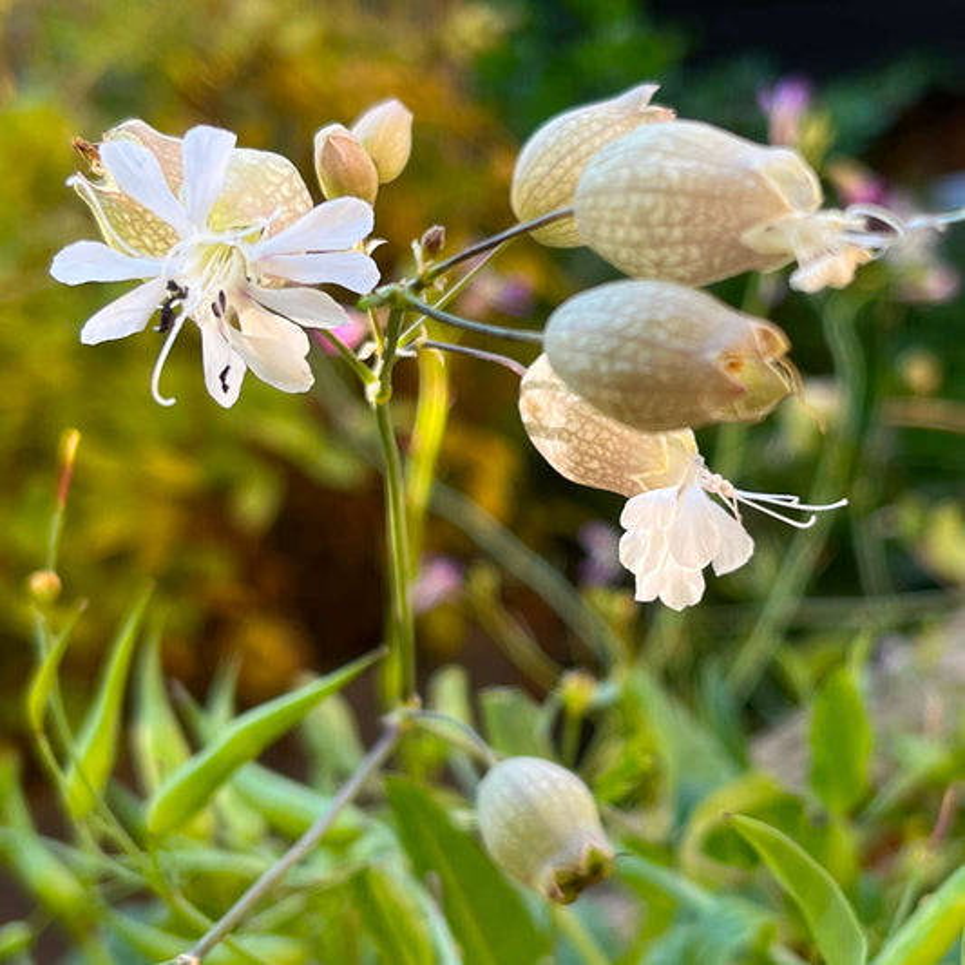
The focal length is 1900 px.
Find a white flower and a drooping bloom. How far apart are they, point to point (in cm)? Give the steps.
White flower: at (218, 252), depth ≈ 12.7 cm
Drooping bloom: at (723, 212), depth ≈ 11.4 cm
Gap across the image ≈ 3.2 cm
Depth gap = 12.7 − 11.4 = 1.3 cm
Total distance = √(gap across the image² + depth gap²) = √(3.2² + 1.3²) = 3.5 cm
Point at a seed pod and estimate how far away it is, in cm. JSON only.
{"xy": [667, 355], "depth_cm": 11.2}
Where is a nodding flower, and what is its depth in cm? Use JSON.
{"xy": [650, 489], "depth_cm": 12.6}
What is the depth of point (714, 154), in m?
0.12
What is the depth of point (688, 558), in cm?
12.1
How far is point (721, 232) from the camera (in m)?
0.11
